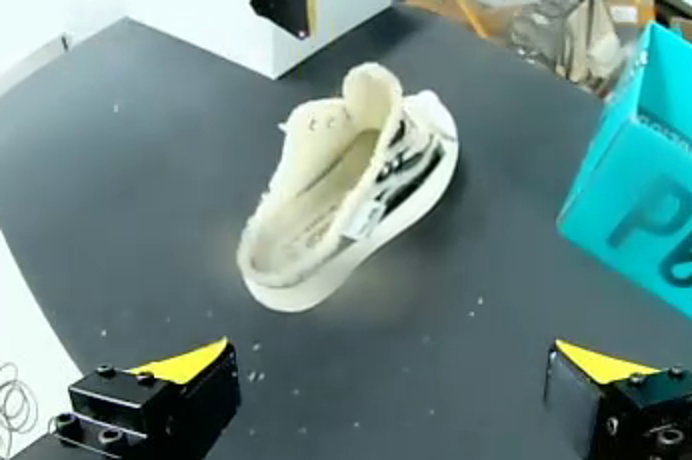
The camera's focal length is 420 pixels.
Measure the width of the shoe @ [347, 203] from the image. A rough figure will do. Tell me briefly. About 13 centimetres.
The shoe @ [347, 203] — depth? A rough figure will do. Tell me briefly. It's about 31 centimetres away.
